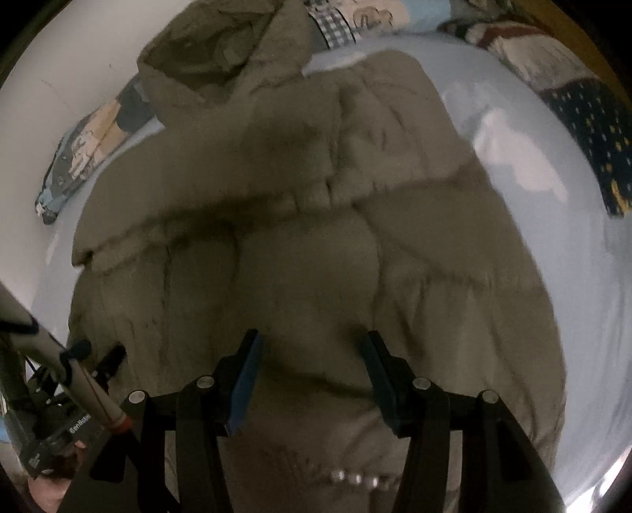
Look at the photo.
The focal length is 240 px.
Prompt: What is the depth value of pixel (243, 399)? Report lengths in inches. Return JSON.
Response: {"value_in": 3.0}

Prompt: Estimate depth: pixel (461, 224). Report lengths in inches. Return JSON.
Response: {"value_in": 4.9}

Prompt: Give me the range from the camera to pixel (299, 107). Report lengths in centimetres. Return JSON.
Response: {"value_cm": 14.6}

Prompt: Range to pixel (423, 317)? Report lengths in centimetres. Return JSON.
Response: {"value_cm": 11.3}

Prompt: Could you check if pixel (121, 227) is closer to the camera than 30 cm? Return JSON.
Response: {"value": true}

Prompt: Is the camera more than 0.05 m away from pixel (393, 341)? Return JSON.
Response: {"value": true}

